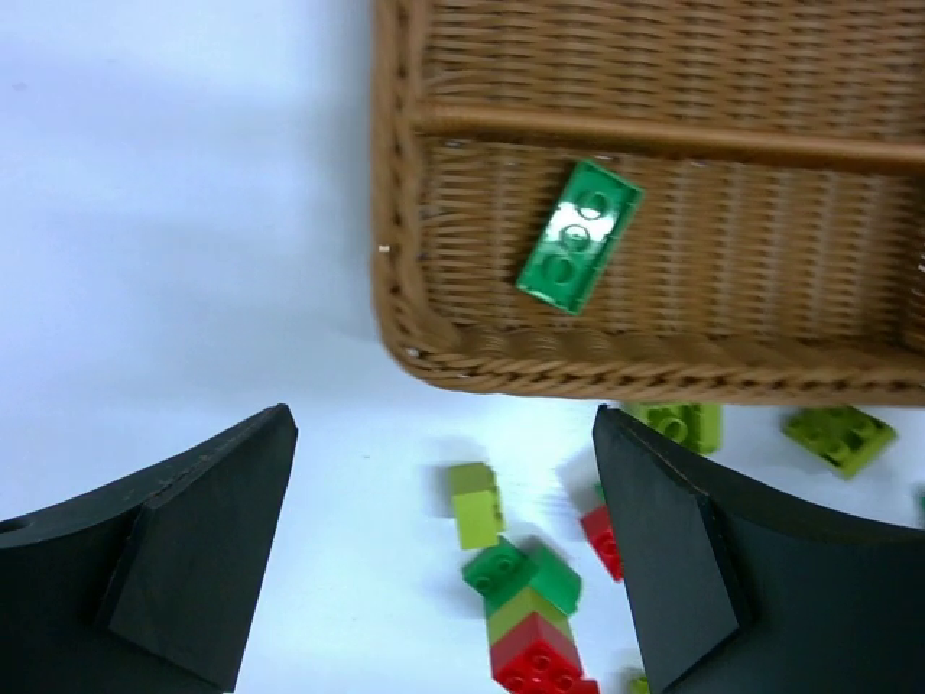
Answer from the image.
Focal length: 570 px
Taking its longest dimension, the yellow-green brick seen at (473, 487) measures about four centimetres.
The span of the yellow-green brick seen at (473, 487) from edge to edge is two centimetres.
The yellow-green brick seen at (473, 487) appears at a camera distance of twenty-eight centimetres.
